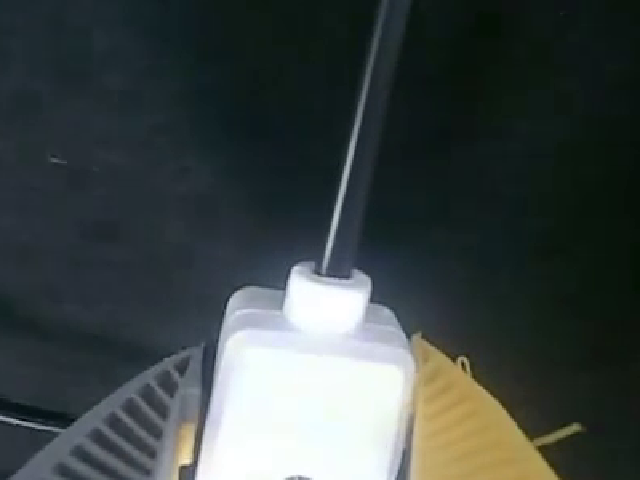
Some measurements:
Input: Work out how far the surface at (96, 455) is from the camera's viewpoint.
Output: 9.6 cm
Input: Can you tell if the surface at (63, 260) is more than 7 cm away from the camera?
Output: Yes
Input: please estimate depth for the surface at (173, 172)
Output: 13.8 cm
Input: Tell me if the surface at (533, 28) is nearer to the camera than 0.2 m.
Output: Yes
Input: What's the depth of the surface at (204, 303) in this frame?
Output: 15.6 cm
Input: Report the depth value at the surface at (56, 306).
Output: 15.2 cm
